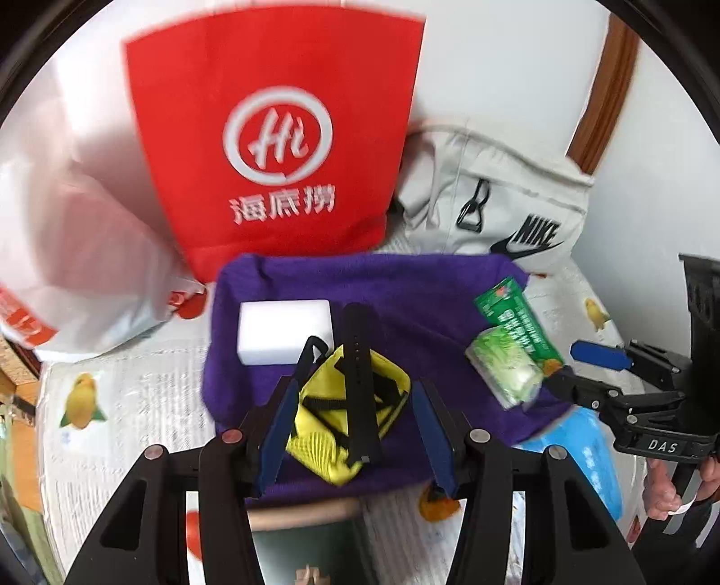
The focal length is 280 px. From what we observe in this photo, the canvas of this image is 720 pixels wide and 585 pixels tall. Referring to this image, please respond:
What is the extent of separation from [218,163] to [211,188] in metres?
0.025

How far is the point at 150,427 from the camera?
187 mm

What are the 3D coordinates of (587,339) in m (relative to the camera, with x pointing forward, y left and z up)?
(0.309, -0.354, -0.040)

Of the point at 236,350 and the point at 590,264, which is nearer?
the point at 236,350

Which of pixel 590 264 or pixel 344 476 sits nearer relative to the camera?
pixel 344 476

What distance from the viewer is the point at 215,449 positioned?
0.217 feet

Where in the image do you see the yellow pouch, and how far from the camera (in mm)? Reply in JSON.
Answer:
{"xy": [326, 382], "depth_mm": 210}

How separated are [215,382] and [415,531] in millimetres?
204

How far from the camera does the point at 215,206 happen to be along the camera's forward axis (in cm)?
21.1

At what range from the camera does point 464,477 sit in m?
0.064

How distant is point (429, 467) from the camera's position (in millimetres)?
174

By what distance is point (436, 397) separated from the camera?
0.098m

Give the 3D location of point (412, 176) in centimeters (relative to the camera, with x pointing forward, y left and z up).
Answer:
(28.4, -6.6, 15.6)

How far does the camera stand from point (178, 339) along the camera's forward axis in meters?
0.240

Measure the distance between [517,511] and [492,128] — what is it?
1.301 feet

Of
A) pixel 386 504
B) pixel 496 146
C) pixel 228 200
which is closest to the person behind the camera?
pixel 386 504

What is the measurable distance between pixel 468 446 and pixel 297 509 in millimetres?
116

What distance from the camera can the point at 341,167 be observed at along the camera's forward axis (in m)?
0.218
